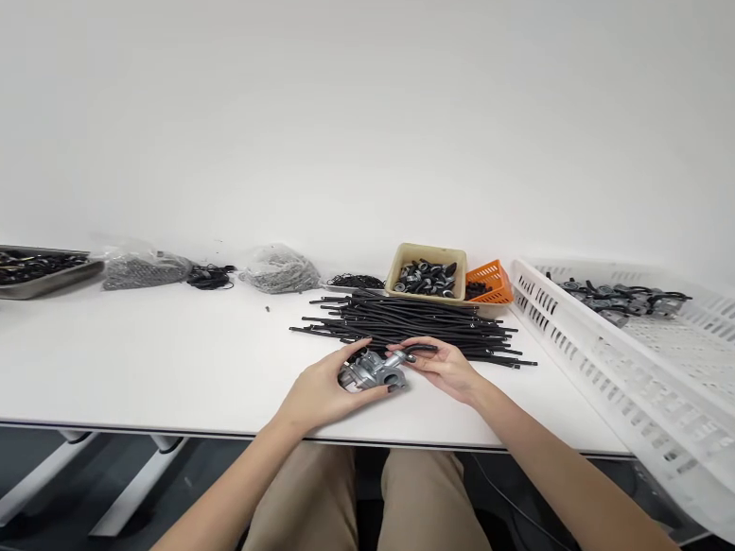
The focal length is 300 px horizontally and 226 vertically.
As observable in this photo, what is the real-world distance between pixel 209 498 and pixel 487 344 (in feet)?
1.384

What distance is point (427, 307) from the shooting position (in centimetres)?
54.1

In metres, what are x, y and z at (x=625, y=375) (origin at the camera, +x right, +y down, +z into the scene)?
(0.317, 0.162, 0.323)

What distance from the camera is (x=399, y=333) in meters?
0.484

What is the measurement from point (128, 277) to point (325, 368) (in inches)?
21.69

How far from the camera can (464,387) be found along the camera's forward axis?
341 millimetres

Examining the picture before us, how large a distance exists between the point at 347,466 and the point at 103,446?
940 millimetres

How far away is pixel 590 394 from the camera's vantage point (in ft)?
1.233

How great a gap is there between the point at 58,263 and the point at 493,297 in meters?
0.904

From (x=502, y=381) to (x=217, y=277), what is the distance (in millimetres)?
631

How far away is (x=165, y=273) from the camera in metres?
0.679

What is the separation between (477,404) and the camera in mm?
332

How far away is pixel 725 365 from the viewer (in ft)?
1.524

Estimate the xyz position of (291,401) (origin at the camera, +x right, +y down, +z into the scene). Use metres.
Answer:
(-0.081, 0.181, 0.319)

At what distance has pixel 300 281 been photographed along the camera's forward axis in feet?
2.191

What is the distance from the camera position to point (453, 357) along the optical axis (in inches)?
14.57

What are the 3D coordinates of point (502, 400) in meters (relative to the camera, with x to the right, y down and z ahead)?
(0.160, 0.195, 0.323)

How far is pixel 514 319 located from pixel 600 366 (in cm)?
22.2
